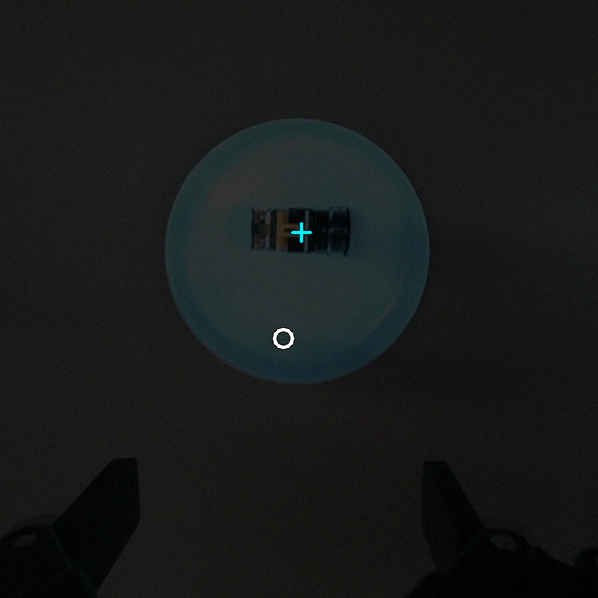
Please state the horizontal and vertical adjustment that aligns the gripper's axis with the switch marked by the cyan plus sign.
0.4 cm right and 9.6 cm up

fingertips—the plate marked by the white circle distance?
approx. 20.0 cm

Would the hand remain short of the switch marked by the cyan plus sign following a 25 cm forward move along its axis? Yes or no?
no

